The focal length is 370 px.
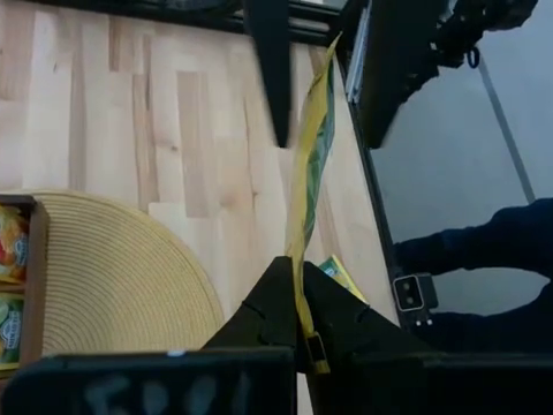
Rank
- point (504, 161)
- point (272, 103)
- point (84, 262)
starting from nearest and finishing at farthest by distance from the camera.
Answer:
1. point (272, 103)
2. point (84, 262)
3. point (504, 161)

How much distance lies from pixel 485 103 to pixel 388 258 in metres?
2.090

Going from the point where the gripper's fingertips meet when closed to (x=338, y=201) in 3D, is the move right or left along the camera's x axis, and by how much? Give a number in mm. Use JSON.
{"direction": "right", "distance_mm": 81}

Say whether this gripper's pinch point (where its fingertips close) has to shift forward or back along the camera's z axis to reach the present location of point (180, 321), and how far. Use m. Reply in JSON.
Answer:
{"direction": "forward", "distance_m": 0.296}

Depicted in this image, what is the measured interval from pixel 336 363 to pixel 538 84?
10.029 ft

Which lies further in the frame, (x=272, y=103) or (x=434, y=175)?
(x=434, y=175)

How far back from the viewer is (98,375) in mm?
35

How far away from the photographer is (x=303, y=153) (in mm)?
103

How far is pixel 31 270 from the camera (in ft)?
1.098

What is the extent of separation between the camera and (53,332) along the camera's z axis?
0.358 m

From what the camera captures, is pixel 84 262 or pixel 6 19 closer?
pixel 84 262

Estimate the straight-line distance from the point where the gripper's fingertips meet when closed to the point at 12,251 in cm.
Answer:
32.4

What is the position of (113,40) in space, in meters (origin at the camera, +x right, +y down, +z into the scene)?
(-0.220, -0.224, 0.495)

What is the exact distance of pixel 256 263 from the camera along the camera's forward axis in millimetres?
462

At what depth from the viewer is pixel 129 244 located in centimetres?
41.2

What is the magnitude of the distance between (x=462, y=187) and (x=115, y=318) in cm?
186.9

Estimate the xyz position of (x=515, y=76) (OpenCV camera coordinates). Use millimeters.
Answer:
(1522, -834, 2412)

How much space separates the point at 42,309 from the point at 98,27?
370 millimetres

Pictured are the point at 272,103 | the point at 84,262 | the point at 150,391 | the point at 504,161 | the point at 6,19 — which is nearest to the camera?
the point at 150,391

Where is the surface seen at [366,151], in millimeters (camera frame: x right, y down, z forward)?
(141, -87, 590)

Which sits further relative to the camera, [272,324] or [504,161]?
[504,161]

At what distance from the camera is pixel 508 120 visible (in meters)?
2.223

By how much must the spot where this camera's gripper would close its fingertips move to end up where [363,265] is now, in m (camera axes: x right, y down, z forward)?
(0.113, 0.060, 0.407)

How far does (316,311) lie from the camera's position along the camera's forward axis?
7.8 cm

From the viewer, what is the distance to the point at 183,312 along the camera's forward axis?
410 millimetres

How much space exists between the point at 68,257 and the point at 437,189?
1.744 m

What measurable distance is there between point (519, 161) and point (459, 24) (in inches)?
69.86
